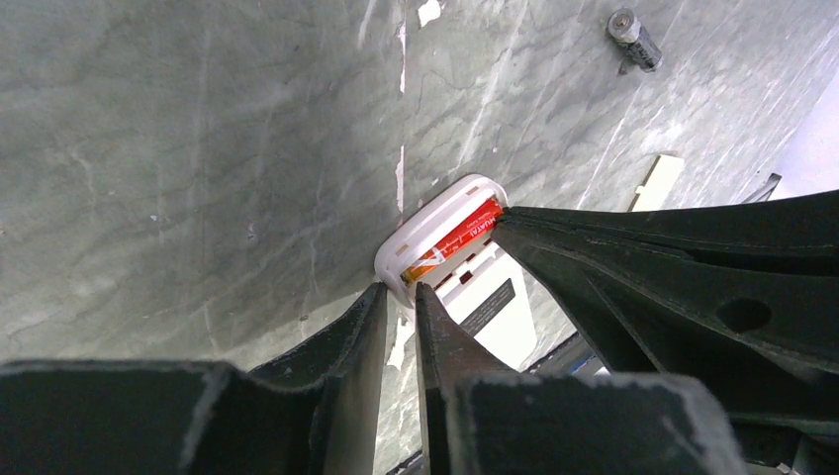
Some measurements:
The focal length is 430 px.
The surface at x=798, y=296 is 0.098 m above the table.
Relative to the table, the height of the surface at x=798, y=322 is 0.100 m.
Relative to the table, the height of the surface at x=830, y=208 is 0.092 m.
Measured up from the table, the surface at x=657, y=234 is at 0.066 m.
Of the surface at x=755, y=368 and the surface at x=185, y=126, the surface at x=185, y=126 is lower.
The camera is 0.097 m above the table.
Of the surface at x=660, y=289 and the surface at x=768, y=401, the surface at x=768, y=401 is higher.
